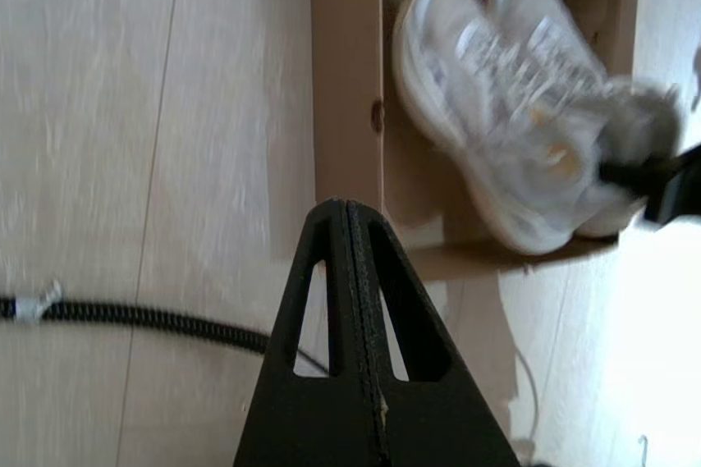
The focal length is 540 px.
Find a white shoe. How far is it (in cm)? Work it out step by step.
Pixel: (474, 87)
Edge pixels: (395, 24), (589, 216)
Size in pixels = sqrt((589 - 395)**2 + (216 - 24)**2) = 273 px
Actual size ~ 25.5 cm
Distance from the camera = focal length * actual size / size in pixels = 540 * 25.5 / 273 = 50.4 cm
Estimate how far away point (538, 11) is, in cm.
51.6
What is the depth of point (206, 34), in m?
0.494
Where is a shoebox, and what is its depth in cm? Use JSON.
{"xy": [413, 183], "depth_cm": 61.6}
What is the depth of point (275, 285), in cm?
56.7
